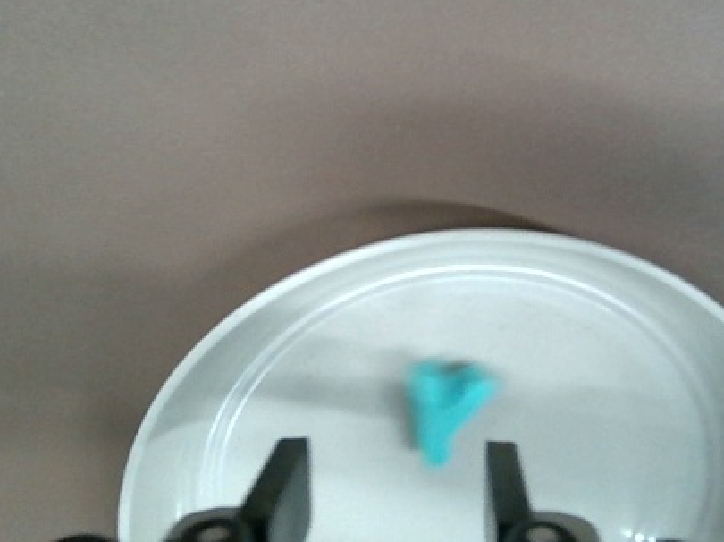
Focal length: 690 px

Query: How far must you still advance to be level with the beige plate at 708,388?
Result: 1.4 in
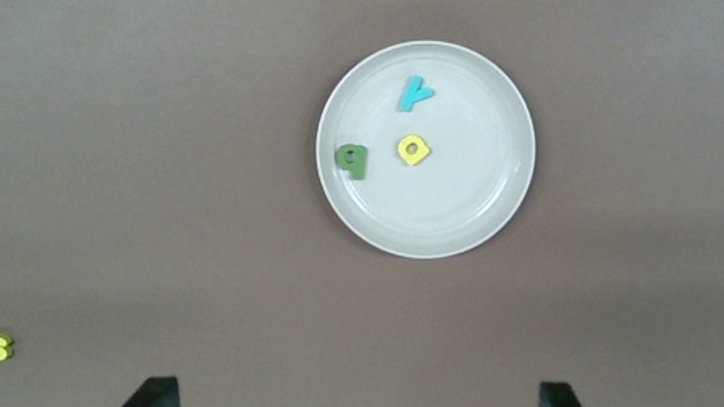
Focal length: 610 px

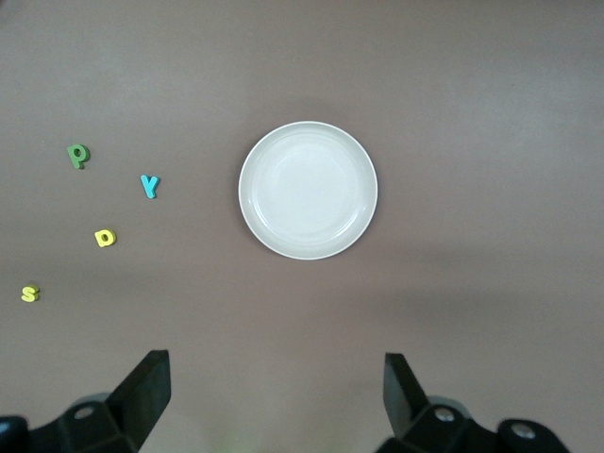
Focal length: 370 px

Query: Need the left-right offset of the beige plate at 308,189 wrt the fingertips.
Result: right by 0.8 in
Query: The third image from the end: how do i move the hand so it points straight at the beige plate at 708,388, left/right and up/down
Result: right by 3.4 in; up by 0.4 in
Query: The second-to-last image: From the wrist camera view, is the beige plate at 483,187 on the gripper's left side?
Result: no
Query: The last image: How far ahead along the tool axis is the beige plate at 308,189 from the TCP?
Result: 15.2 in
